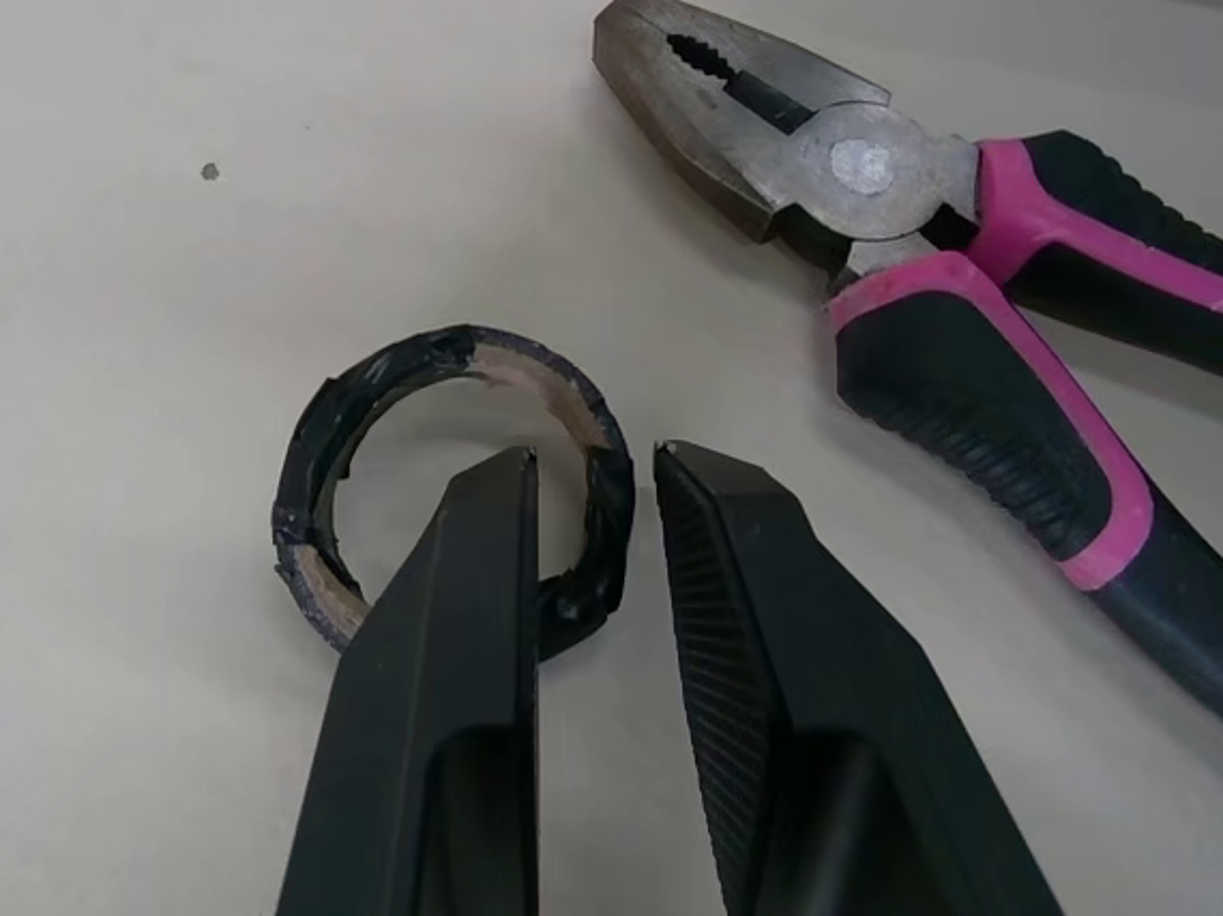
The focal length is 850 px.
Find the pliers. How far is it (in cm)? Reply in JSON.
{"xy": [930, 228], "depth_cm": 11.4}
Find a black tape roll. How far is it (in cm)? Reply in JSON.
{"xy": [576, 603], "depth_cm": 9.7}
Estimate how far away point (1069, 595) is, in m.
0.10
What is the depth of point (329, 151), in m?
0.14
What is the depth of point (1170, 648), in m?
0.09
